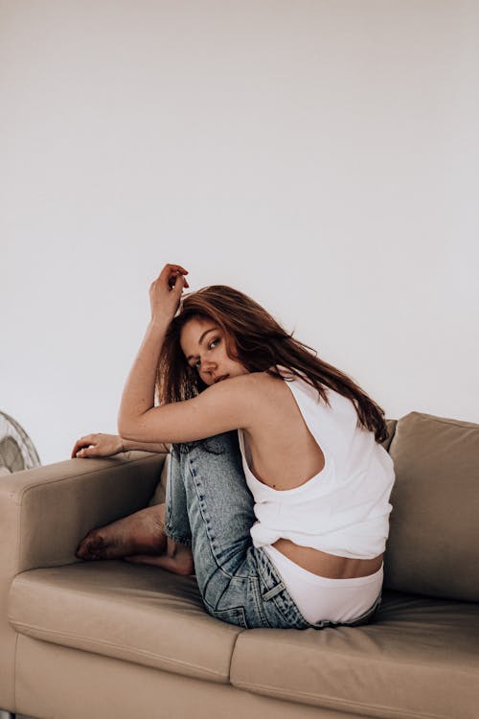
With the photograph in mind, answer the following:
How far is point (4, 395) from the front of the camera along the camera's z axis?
11.0ft

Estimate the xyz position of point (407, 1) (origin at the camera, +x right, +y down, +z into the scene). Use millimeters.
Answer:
(557, -1186, 2549)

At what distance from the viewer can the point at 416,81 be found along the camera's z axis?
2549 millimetres

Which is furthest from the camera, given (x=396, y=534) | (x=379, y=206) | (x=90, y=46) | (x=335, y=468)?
(x=90, y=46)

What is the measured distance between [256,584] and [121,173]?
1965 mm

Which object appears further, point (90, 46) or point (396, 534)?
point (90, 46)

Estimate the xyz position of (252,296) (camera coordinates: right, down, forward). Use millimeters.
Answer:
(47, -229, 2812)

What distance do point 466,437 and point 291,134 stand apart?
133 cm

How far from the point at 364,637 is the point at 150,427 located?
24.5 inches

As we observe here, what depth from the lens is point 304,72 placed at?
8.93 feet

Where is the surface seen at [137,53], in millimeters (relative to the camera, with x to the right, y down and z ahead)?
(-401, -1203, 3023)

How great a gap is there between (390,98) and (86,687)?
6.62 ft

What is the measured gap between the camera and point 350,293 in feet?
8.75

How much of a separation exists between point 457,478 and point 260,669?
0.71m

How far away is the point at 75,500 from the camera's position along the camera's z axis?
199 cm

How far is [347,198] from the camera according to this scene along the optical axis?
8.74 feet

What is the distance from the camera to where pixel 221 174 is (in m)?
2.89

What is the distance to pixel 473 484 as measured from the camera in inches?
74.1

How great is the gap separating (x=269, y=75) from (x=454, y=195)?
817mm

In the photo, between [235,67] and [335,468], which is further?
[235,67]

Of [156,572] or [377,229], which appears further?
[377,229]

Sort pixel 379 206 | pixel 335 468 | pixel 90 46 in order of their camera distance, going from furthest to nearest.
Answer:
pixel 90 46 → pixel 379 206 → pixel 335 468

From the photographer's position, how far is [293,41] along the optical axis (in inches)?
107
